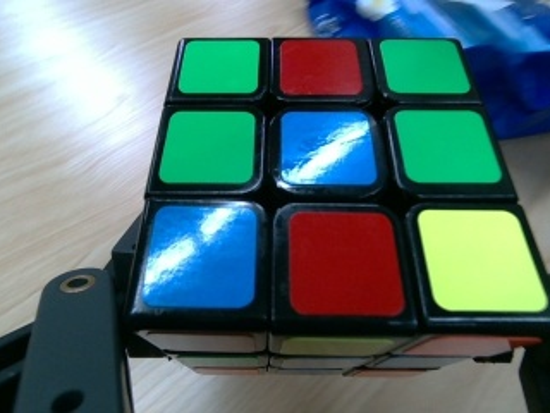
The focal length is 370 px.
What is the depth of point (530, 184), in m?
0.186
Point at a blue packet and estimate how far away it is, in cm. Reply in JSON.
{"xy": [549, 55], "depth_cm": 16.9}
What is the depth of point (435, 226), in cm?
6.6
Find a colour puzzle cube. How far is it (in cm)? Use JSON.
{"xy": [337, 257], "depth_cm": 6.3}
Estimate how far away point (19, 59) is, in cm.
26.5
